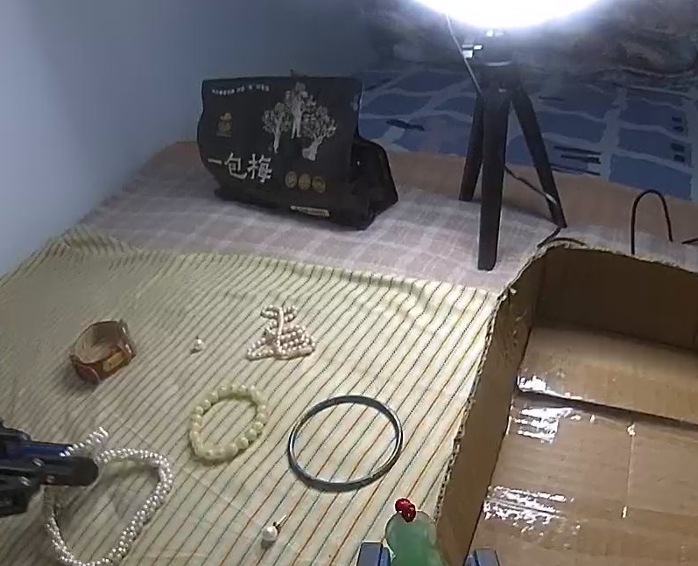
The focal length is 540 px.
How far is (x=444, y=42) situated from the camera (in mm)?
1140

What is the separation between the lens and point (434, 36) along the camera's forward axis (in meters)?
1.14

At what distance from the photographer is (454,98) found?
91.2cm

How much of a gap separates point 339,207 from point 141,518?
33.6 centimetres

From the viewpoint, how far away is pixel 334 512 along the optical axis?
27.4 centimetres

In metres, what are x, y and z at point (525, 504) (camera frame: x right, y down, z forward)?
(0.092, 0.114, 0.252)

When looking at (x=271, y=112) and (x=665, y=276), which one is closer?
(x=665, y=276)

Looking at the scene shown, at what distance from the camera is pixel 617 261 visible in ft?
1.08

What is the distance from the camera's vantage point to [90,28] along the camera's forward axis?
626mm

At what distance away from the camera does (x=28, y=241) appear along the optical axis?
0.63 metres

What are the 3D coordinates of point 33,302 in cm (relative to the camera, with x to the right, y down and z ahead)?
(-34.9, 0.0, 52.5)

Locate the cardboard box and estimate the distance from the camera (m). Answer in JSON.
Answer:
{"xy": [644, 477], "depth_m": 0.252}

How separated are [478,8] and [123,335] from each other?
14.94 inches

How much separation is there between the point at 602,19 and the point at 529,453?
102.1 centimetres

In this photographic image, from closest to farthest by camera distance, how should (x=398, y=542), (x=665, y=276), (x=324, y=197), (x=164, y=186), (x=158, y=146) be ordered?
(x=398, y=542) → (x=665, y=276) → (x=324, y=197) → (x=164, y=186) → (x=158, y=146)

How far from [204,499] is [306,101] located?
0.38 m

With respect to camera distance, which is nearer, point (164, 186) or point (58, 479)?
point (58, 479)

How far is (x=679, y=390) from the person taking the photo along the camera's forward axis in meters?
0.29
